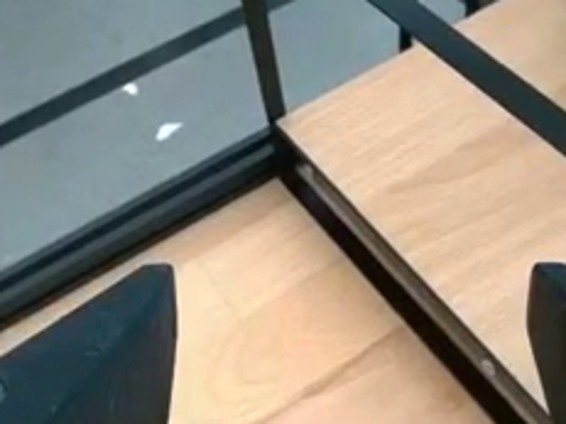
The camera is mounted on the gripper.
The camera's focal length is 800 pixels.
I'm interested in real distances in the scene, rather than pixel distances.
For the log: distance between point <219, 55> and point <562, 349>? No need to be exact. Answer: 190 cm or so.
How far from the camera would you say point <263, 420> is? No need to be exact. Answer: 37 cm from the camera.
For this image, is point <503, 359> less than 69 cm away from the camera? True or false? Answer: True
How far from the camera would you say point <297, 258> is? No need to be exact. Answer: I'd estimate 42 cm.
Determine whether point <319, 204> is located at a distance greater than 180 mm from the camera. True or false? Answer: True
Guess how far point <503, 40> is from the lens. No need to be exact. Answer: The depth is 43 cm.
